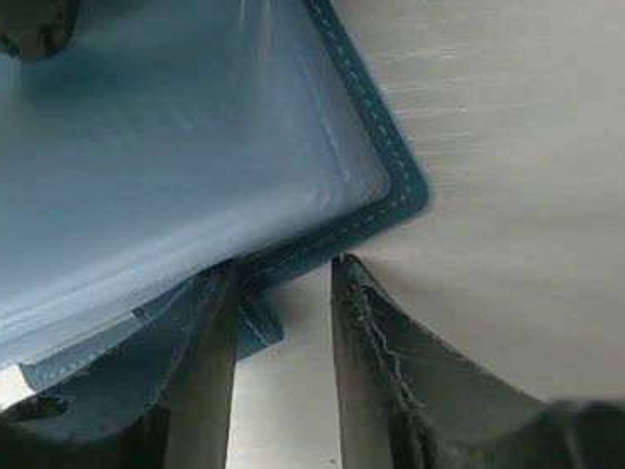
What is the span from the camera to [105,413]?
7.1 centimetres

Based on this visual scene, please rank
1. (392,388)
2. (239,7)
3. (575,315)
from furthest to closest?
(575,315), (239,7), (392,388)

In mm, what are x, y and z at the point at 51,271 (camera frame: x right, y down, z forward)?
(-48, 7, 134)

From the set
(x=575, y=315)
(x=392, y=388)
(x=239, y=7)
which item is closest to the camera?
(x=392, y=388)

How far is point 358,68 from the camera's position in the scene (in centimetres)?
14.5

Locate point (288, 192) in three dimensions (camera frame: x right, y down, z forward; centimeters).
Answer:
(-0.4, -0.7, 12.6)

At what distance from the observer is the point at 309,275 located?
15.7cm

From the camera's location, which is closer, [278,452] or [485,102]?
[485,102]

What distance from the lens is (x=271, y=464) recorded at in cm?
16.9

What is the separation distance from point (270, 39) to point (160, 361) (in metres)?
0.062

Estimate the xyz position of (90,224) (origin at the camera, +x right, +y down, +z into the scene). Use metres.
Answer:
(-0.041, -0.002, 0.134)

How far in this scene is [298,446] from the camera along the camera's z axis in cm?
16.6

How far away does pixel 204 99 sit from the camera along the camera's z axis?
128 mm

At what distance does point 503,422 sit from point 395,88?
8.9 centimetres

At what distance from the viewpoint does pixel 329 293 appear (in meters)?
0.157

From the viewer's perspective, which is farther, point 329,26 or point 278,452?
point 278,452

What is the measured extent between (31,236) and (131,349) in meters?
0.053

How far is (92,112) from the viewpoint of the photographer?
0.436ft

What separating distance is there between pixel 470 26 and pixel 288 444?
0.321 ft

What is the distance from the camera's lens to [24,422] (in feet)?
0.224

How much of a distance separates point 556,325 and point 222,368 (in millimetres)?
70

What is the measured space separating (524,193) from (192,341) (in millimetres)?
78

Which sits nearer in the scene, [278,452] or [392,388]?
[392,388]
